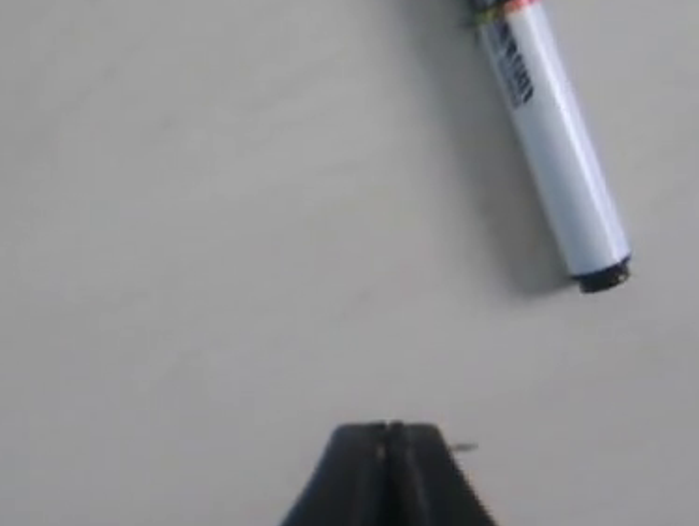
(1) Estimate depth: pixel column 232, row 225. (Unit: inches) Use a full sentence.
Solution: In this image, the depth of pixel column 232, row 225 is roughly 9.0 inches.
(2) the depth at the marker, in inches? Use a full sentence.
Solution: The distance from the camera to the marker is 8.6 inches.
